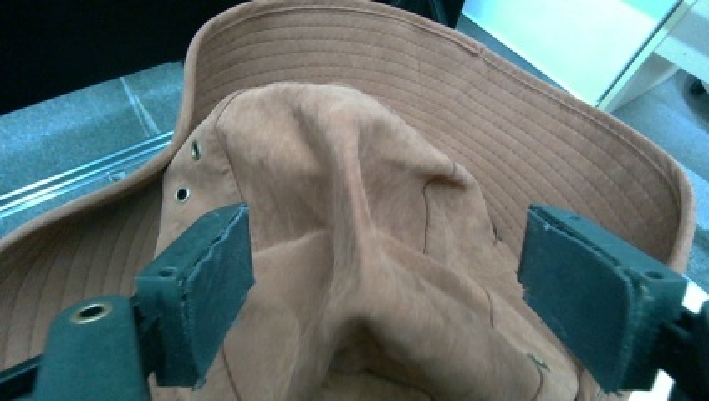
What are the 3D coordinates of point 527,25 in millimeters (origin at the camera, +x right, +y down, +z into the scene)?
(645, -648, 1340)

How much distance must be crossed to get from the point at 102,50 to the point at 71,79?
0.462 ft

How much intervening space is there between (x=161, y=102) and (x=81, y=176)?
386 millimetres

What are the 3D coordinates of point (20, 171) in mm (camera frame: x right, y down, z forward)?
(-1079, -94, 1170)

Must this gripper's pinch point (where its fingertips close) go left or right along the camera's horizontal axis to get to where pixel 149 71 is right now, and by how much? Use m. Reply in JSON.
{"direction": "left", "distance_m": 0.828}

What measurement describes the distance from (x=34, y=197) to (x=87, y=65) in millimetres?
446

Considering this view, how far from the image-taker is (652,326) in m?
0.06

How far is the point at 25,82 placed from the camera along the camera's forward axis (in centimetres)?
107.7

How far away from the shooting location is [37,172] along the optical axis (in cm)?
117.3

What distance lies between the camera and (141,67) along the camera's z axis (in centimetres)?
124.5

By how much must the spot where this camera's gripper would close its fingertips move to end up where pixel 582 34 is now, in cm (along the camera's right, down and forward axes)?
(77.0, -57.2, 111.4)

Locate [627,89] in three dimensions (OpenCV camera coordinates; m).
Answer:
(1.006, -0.407, 1.324)

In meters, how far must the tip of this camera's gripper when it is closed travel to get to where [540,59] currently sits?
1.55

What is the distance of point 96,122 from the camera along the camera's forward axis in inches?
51.12

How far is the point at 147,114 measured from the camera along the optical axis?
1334mm

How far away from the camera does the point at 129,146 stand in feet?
4.12

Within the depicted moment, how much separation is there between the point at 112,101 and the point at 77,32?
34.4 centimetres

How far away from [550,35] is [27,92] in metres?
1.74

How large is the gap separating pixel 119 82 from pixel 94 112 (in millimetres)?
167

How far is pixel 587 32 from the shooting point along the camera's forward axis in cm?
121.2

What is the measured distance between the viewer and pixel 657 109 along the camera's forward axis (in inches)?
57.85
